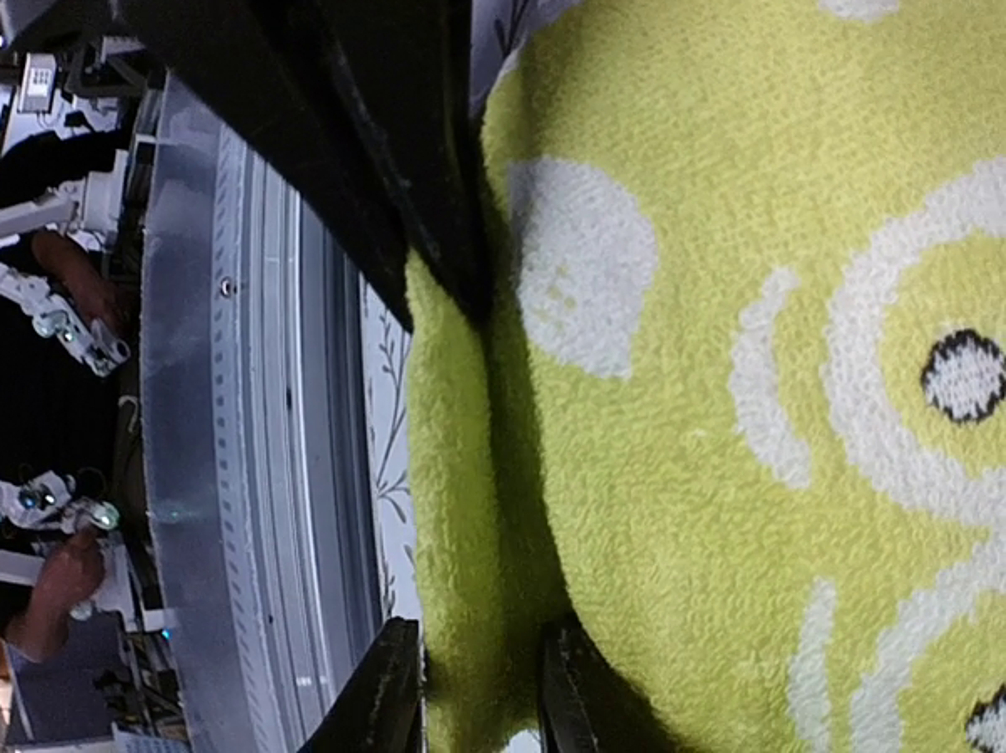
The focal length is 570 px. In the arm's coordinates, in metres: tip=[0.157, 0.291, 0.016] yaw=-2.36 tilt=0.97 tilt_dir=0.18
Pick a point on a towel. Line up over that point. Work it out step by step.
Towel: at (735, 377)
Where the gripper would land: (480, 639)
Offset right in the picture ≈ 0.045 m
Offset up in the picture ≈ 0.047 m
Picture right, in the arm's axes = (cos(yaw), sin(yaw)) = (cos(-2.36), sin(-2.36)) = (-0.710, -0.704)
Picture up, in the arm's axes = (-sin(yaw), cos(yaw)) = (0.704, -0.710)
Move = offset right × picture right + offset up × picture up = 0.045 × (-0.710, -0.704) + 0.047 × (0.704, -0.710) = (0.001, -0.065) m
Goal = tip + move = (0.157, 0.291) + (0.001, -0.065) = (0.158, 0.226) m
Distance to move = √(0.001² + (-0.065)²) = 0.065 m
Lined up to begin with (within 0.02 m)? 0.065 ≥ 0.02, so no
